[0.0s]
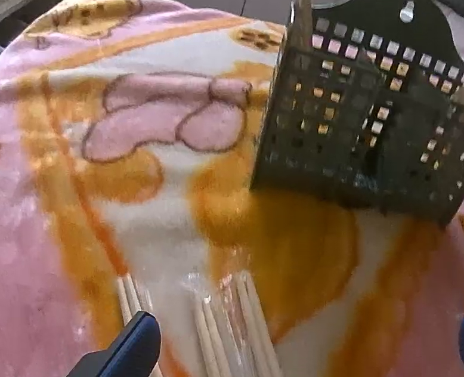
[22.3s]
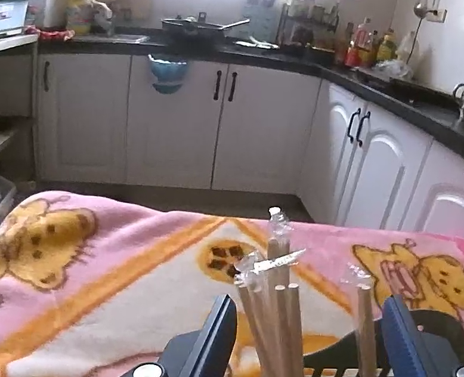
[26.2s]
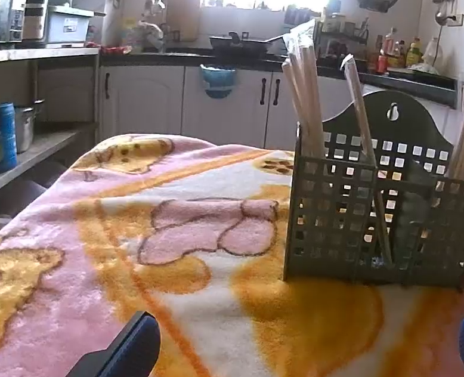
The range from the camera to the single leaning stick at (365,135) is 30.9 centimeters.
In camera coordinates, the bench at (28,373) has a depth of 18.8 centimeters.
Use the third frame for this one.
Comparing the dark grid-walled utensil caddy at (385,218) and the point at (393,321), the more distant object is the dark grid-walled utensil caddy at (385,218).
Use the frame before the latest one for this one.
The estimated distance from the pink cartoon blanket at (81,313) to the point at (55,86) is 136.2 centimeters.
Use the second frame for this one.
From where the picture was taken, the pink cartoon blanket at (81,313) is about 35.5 centimeters away.
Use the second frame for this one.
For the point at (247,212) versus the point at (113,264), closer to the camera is the point at (113,264).
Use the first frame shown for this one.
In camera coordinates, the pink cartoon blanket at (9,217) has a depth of 21.0 centimeters.
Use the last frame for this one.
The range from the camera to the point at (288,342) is 23.1 centimeters.
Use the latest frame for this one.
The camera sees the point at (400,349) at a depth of 21.9 centimeters.
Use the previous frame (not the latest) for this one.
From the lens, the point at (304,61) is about 162.6 centimeters away.
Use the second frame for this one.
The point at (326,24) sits 188.2 centimeters from the camera.
